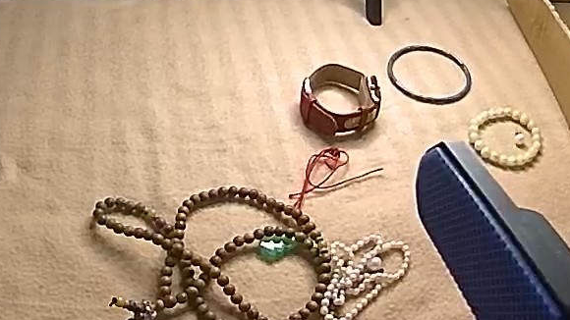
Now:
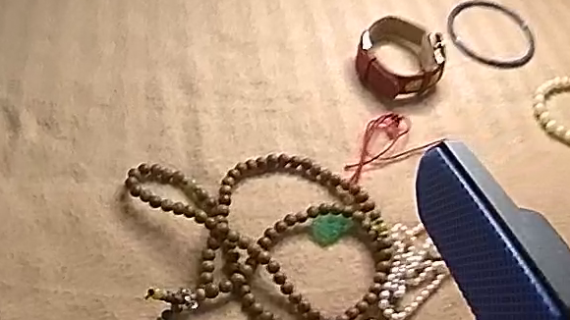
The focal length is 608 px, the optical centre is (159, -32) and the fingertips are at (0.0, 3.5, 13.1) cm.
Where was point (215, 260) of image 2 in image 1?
[172, 276]
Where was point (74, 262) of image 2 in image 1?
[49, 280]
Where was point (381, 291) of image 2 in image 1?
[322, 299]
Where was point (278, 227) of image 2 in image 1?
[228, 247]
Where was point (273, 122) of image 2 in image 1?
[224, 159]
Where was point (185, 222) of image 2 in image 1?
[145, 245]
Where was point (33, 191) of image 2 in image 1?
[13, 222]
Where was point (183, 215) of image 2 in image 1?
[143, 239]
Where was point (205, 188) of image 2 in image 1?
[163, 217]
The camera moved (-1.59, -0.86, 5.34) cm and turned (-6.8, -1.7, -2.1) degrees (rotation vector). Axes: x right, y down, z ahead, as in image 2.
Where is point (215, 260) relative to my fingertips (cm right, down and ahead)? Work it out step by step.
Match in image 1: (172, 276)
Lens distortion: too large to triangulate
Depth ≈ 27.9 cm
Right of the camera ≈ 2.8 cm
Down from the camera ≈ 14.7 cm
Offset = (right, down, depth) − fingertips = (2.8, 14.7, 27.9) − (0.0, 3.5, 13.1) = (2.8, 11.2, 14.8) cm
Would the fingertips close on that exact spot? no
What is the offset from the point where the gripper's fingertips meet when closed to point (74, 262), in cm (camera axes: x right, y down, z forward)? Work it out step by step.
Match in image 1: (49, 280)
Lens distortion: too large to triangulate
Depth ≈ 27.7 cm
Right of the camera ≈ -4.3 cm
Down from the camera ≈ 14.8 cm
Offset = (right, down, depth) − fingertips = (-4.3, 14.8, 27.7) − (0.0, 3.5, 13.1) = (-4.3, 11.3, 14.6) cm
Would the fingertips close on that exact spot? no
